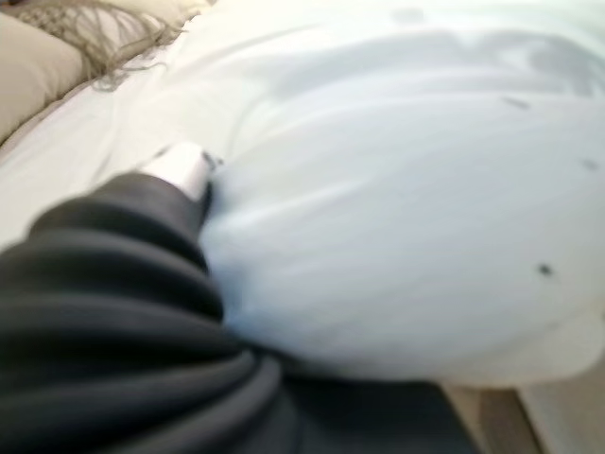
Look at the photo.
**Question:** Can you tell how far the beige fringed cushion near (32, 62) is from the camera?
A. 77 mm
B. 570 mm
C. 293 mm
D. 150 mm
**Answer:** B.

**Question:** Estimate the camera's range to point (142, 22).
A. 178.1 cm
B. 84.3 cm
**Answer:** B.

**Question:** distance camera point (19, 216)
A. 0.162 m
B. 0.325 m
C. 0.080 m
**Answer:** B.

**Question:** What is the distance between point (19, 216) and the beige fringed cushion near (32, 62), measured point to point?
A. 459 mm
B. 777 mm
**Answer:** A.

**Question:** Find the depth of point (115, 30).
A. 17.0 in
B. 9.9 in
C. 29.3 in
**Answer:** C.

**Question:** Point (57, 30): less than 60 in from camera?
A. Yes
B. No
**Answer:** A.

